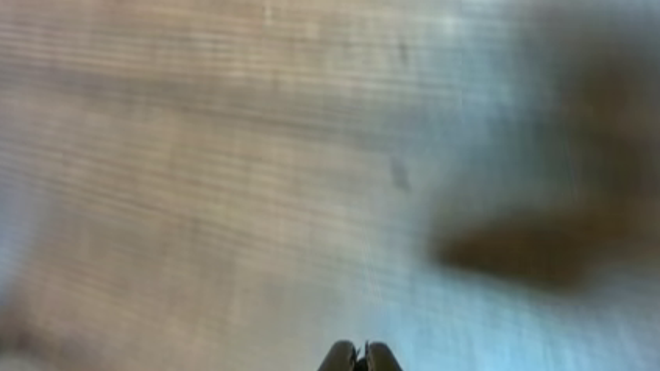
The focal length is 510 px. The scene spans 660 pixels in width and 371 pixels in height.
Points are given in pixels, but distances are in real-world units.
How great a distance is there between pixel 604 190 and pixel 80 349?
17.3 cm

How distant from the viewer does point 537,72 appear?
9.6cm

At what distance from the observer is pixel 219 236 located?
0.140m

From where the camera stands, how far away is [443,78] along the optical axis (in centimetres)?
10.4

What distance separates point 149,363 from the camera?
0.166m

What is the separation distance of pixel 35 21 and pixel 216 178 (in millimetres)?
74

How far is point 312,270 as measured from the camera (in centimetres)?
13.0

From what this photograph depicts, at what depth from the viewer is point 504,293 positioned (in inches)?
4.29

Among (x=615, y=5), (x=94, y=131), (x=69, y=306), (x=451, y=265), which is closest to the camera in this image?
(x=615, y=5)

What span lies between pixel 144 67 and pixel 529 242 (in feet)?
0.350

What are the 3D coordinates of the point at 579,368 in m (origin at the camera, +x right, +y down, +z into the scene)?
(0.054, 0.039, 0.106)

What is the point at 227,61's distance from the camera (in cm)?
12.6

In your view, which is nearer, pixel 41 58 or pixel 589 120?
pixel 589 120

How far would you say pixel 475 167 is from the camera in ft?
0.346

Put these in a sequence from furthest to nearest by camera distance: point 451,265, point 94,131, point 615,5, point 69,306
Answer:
point 69,306 → point 94,131 → point 451,265 → point 615,5

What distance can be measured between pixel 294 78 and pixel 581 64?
62 millimetres

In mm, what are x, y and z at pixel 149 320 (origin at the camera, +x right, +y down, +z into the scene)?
(-56, 42, 161)

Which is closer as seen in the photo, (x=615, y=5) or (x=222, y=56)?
(x=615, y=5)

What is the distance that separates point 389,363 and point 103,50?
11.5cm

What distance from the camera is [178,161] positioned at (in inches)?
5.52

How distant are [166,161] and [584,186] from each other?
10.5 centimetres

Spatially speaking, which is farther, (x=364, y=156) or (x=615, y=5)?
(x=364, y=156)

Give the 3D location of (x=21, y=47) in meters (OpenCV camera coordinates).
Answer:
(-0.093, -0.042, 0.157)
